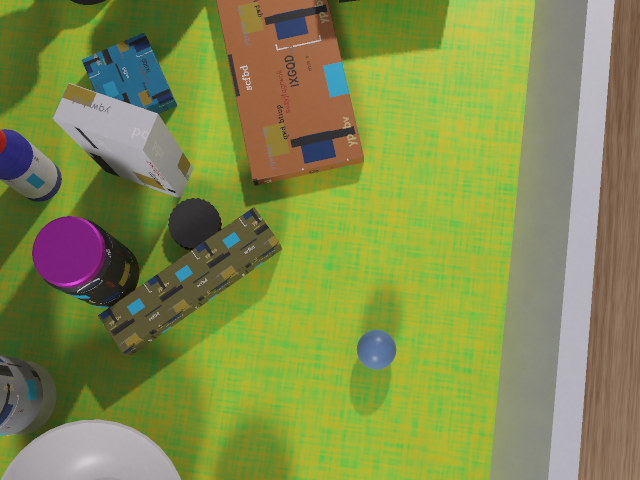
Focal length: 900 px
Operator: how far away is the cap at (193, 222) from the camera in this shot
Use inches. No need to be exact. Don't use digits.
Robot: Thirty-seven inches
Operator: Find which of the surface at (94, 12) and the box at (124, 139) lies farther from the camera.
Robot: The surface at (94, 12)
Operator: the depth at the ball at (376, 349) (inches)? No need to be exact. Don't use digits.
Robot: Thirty-five inches
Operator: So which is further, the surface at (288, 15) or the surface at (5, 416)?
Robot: The surface at (288, 15)
